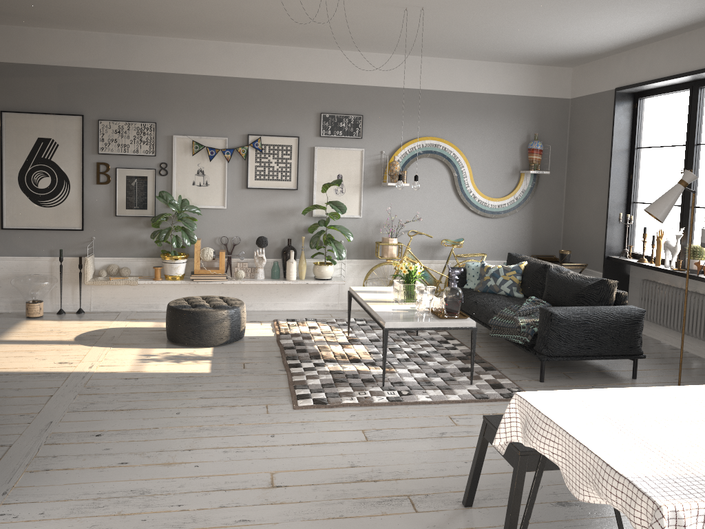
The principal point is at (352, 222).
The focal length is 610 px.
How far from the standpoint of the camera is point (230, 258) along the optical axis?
22.6ft

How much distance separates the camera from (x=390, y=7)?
5141mm

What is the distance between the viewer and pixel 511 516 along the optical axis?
2.53 meters

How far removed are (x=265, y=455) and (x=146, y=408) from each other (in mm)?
1062

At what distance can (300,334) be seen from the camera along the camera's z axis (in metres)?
5.91

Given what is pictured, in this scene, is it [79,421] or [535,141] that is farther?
[535,141]

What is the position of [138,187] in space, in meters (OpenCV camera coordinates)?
(-2.34, -0.39, 6.64)

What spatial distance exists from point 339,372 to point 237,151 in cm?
303

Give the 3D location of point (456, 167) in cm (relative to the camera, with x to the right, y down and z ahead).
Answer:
(125, -66, 729)

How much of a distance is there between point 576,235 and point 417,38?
3092mm

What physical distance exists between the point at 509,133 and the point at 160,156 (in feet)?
13.5

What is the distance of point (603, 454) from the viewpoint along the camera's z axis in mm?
1785

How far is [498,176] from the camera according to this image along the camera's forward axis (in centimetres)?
744

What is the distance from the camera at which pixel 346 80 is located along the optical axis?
6.99 meters

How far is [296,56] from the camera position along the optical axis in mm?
6867

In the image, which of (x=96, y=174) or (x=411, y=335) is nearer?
(x=411, y=335)

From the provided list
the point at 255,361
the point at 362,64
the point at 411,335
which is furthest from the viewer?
the point at 362,64

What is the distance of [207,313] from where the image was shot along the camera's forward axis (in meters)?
5.40

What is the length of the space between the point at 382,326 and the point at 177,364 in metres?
1.73

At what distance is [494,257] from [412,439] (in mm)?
4180

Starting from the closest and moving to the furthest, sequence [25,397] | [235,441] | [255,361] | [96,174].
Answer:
[235,441]
[25,397]
[255,361]
[96,174]

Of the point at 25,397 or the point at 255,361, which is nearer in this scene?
the point at 25,397

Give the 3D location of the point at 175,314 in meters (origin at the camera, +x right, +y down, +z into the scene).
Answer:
(-1.59, 0.82, 5.45)
